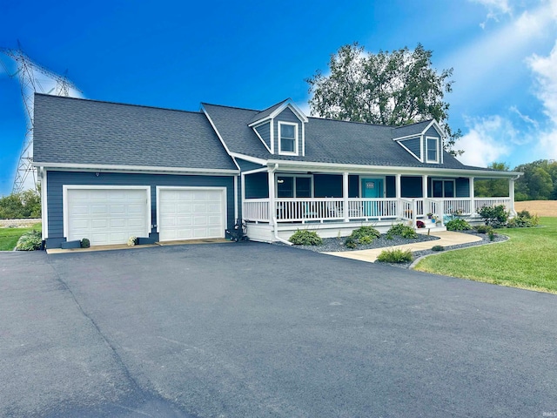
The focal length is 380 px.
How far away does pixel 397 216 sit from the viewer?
16.2m

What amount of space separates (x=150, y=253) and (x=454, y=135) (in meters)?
29.8

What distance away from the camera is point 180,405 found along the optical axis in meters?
2.91

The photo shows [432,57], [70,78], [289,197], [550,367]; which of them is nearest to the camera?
[550,367]

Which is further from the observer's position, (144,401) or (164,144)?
(164,144)

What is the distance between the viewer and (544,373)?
3.38 metres

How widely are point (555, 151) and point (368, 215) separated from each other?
51.3 meters

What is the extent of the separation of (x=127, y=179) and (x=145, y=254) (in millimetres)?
3937

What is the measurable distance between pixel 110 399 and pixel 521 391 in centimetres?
324

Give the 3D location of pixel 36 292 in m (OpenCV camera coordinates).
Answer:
(-4.17, 1.43, 6.63)

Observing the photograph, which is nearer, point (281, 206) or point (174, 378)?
point (174, 378)

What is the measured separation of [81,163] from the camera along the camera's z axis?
12836mm

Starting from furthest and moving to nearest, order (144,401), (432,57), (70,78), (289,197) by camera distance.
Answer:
(70,78) → (432,57) → (289,197) → (144,401)

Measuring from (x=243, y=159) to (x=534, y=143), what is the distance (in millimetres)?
43293

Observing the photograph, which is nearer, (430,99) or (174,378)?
(174,378)

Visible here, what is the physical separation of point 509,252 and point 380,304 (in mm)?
6741

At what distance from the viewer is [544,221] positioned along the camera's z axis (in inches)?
918

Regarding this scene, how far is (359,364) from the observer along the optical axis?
11.8 ft

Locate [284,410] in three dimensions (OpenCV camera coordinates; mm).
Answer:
(41, 1472, 2807)

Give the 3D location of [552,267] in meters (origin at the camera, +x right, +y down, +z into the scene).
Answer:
(5.88, 1.26, 8.26)

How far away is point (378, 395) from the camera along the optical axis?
3004 millimetres

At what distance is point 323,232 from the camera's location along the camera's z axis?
1463cm

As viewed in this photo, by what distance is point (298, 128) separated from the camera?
1680cm
